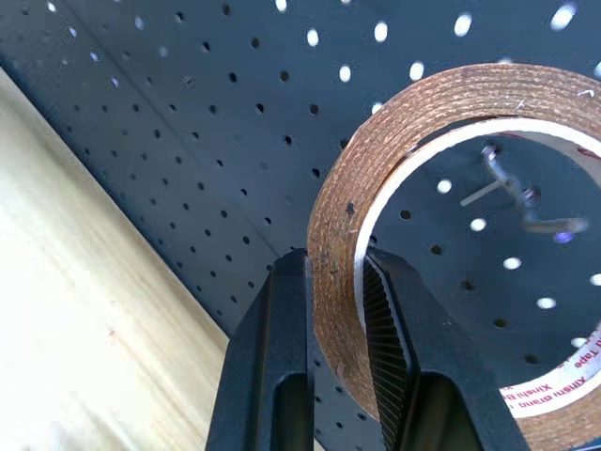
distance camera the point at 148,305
282 millimeters
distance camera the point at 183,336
285 millimeters
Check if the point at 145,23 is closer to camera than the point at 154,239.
yes
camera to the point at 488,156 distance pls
151 millimeters
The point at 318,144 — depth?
193 millimeters
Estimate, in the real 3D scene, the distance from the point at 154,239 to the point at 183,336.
81 millimeters
